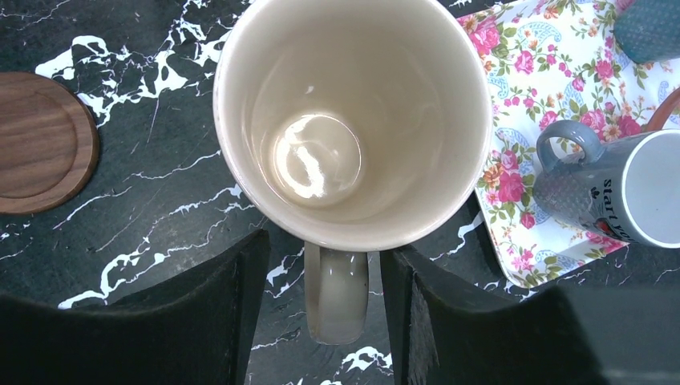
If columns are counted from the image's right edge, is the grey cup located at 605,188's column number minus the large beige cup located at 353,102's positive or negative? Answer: negative
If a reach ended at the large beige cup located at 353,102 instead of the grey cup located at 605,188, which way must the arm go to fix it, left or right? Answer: right
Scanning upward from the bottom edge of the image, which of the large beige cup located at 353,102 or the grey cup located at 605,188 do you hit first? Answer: the grey cup
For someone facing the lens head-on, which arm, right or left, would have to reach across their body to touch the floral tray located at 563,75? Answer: right
